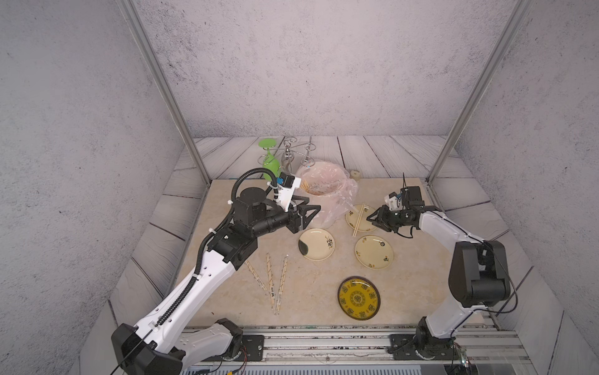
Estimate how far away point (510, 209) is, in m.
0.791
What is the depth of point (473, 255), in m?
0.482
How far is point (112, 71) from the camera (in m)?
0.668
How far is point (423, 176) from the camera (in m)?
1.260
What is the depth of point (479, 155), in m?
0.929
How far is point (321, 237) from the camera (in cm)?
100.1
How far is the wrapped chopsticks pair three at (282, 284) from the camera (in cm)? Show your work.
Edges: (276, 314), (287, 254)
Real span ~ 22.3 cm
Span in the image = sqrt((287 - 276)**2 + (314 - 254)**2) = 61 px
Focal length ~ 240 px
Distance from the camera = focal length * real span / span in the image = 240 * 22.3 / 61 = 87.7 cm
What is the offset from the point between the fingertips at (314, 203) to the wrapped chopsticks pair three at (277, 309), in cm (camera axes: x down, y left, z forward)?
37.4, 12.6, 16.6
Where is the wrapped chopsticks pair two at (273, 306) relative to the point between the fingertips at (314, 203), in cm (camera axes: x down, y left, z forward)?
36.6, 14.1, 17.2
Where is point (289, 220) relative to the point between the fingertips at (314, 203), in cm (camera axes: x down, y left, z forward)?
4.2, 6.8, -6.5
